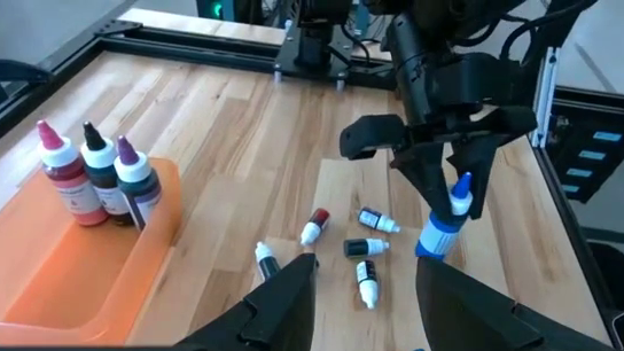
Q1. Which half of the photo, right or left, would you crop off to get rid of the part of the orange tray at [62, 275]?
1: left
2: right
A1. 1

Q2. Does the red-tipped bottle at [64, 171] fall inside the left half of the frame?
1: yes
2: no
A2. 1

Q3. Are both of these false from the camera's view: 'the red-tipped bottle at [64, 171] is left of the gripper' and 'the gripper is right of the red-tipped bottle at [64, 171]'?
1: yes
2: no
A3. 2

